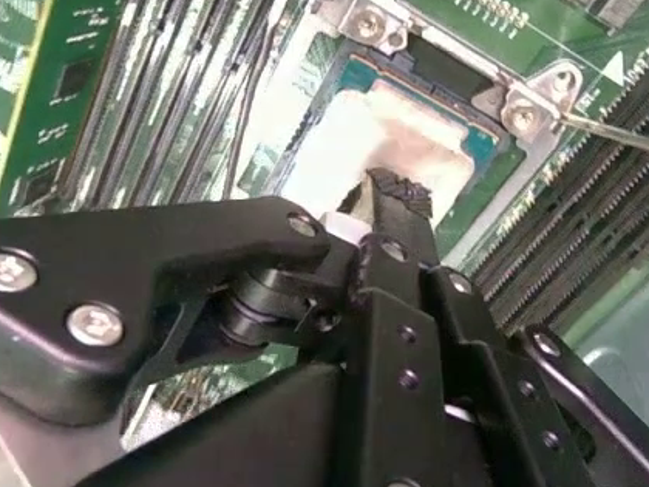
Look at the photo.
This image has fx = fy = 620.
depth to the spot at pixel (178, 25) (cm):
16
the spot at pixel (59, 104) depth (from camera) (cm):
15
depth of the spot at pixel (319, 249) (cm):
11
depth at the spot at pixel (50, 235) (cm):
8
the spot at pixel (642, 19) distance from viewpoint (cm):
15
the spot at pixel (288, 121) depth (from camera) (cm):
17
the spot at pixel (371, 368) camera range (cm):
8
